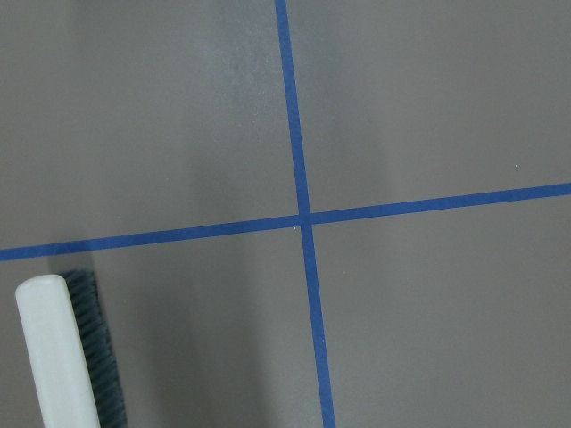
Measured in 3D, the distance from the spot at 169,212 to the spot at 525,283 is 0.307 m.
Measured in 3D, the distance from the spot at 533,151 to the spot at 161,145 is 0.321 m.
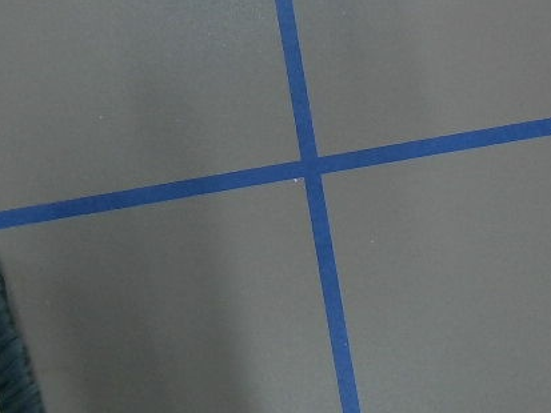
Measured in 3D, the distance from the spot at 482,183 to the spot at 464,197 is 0.013 m.
Measured in 3D, the distance from the spot at 476,383 to the spot at 88,149 is 0.258 m.
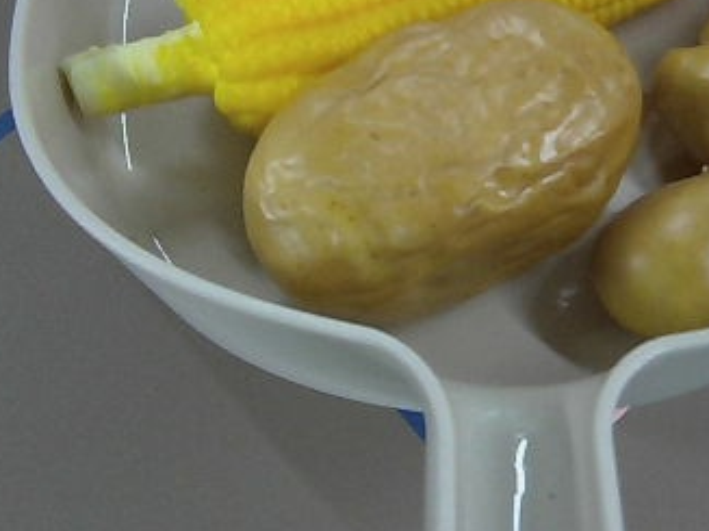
Measured in 3D, the distance from the spot at 228,404 to the spot at 315,486 is 0.052 m.
Measured in 3D, the distance from the spot at 72,282 to the spot at 595,311 is 0.306 m.
